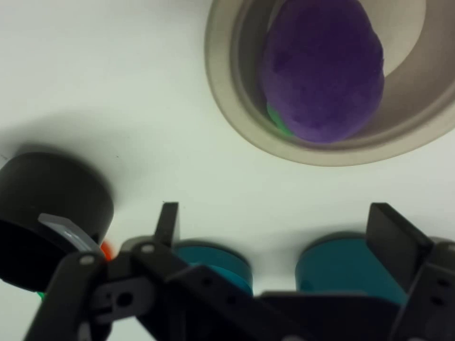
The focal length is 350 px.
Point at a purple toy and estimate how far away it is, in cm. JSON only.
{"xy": [322, 77], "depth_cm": 16.6}
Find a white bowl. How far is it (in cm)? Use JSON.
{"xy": [440, 34], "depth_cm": 19.3}
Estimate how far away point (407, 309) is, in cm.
8.0
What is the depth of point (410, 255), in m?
0.127
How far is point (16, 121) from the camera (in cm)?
29.5
